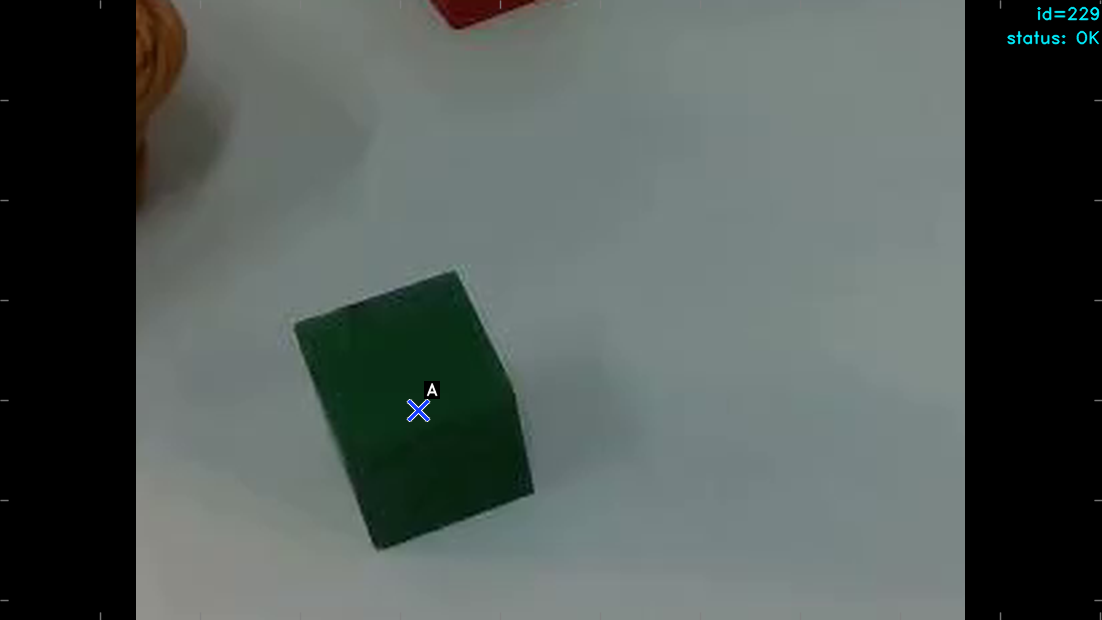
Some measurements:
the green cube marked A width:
4.8cm
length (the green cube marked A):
6.8cm
